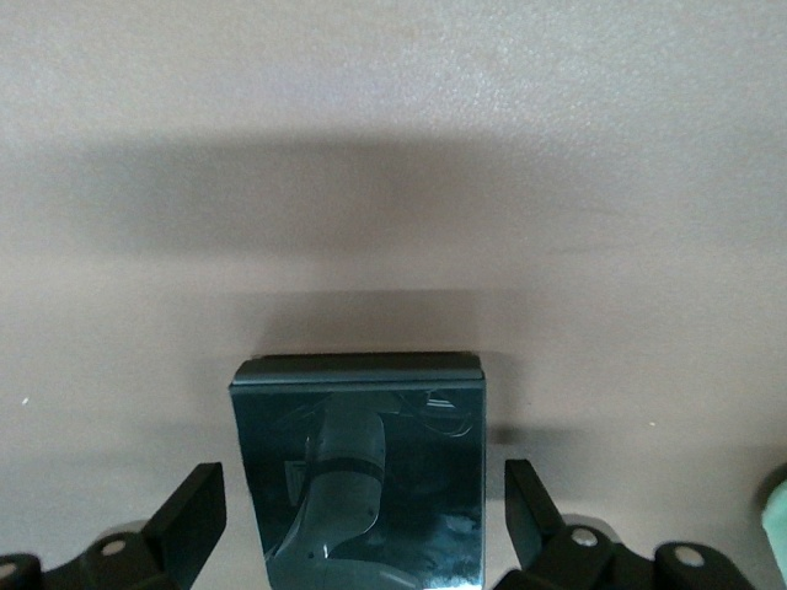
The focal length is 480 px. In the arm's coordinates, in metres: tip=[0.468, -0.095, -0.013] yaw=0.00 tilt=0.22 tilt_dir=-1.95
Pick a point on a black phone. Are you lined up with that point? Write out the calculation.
Black phone: pixel (357, 467)
Where the gripper would land: (365, 470)
Error right in the image ≈ 0.002 m
Error up in the image ≈ 0.022 m
Image right, in the arm's axes = (cos(yaw), sin(yaw)) = (cos(0.00), sin(0.00)) = (1.000, 0.000)
Image up, in the arm's axes = (-sin(yaw), cos(yaw)) = (0.000, 1.000)
Move = error right * image right + error up * image up = 0.002 * (1.000, 0.000) + 0.022 * (0.000, 1.000) = (0.002, 0.022) m
New position = tip + move = (0.468, -0.095) + (0.002, 0.022) = (0.470, -0.073) m
Length of the move = sqrt(0.002^2 + 0.022^2) = 0.022 m
Lined up (within 0.02 m)? 0.022 >= 0.02, so no
